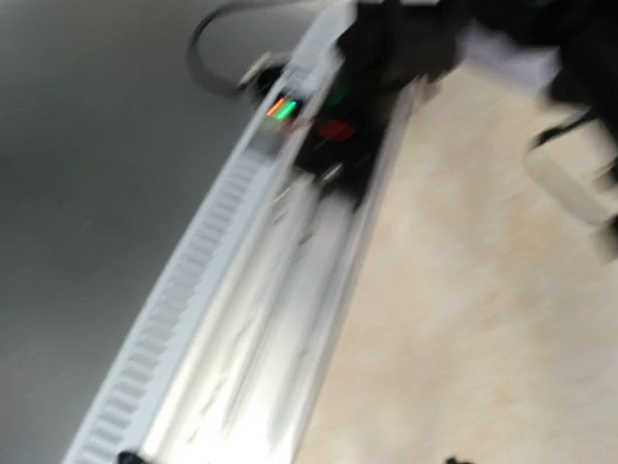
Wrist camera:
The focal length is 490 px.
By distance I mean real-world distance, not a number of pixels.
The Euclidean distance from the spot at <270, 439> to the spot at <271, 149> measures 23.4 cm.
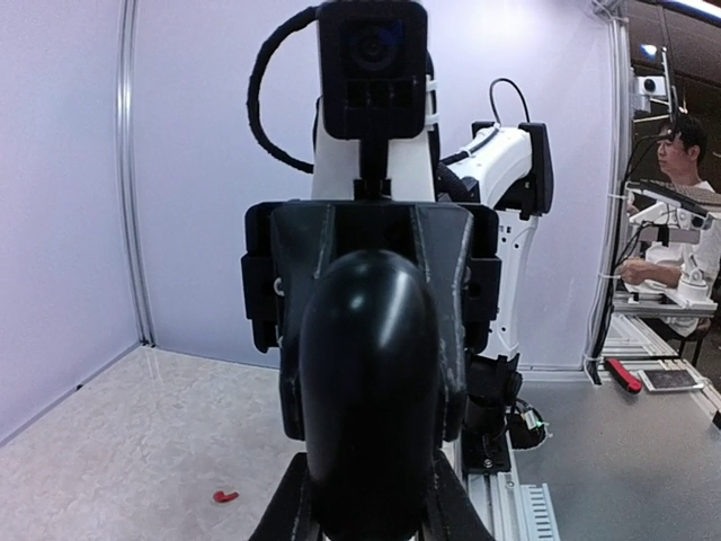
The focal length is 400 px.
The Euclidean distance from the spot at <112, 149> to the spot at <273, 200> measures 41.0 cm.
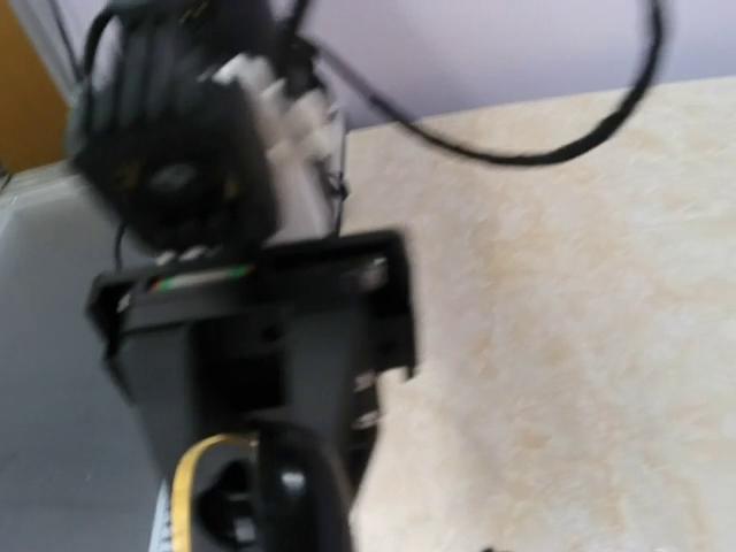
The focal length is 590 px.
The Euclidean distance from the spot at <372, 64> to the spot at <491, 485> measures 47.3 cm.
